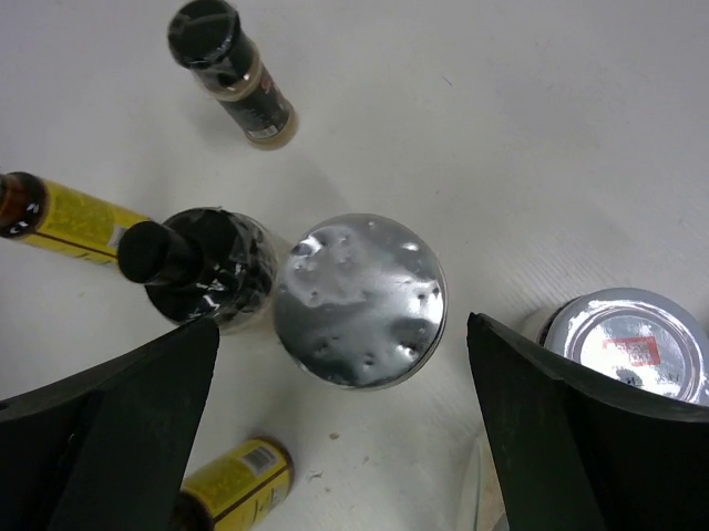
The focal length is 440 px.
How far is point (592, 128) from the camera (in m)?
0.280
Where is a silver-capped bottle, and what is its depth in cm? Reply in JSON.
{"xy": [360, 300], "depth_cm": 13.7}
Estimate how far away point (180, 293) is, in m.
0.184
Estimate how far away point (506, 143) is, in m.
0.288
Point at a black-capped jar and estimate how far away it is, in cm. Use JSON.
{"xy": [205, 278], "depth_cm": 18.3}
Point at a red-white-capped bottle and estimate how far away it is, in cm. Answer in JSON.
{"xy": [632, 349], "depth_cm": 16.9}
